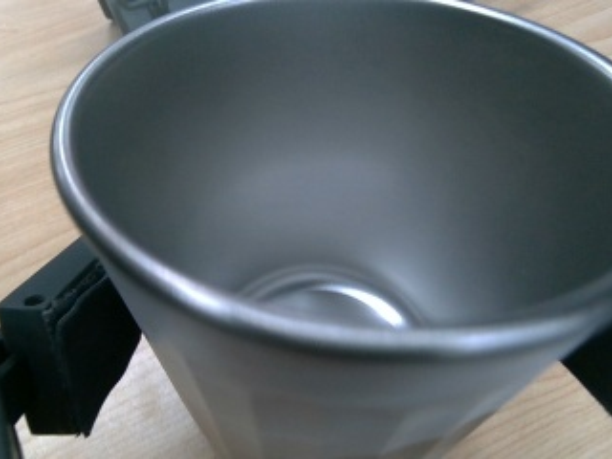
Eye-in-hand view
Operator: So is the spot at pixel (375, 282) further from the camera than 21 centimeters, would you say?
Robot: No.
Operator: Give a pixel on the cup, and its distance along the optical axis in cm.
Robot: (362, 192), 11 centimeters
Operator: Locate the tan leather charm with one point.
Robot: I can't find the tan leather charm in this picture.
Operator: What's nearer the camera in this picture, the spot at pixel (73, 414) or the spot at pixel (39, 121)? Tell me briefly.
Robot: The nearer one is the spot at pixel (73, 414).
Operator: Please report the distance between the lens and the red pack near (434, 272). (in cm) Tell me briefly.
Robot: I can't tell, because I don't see any red pack.
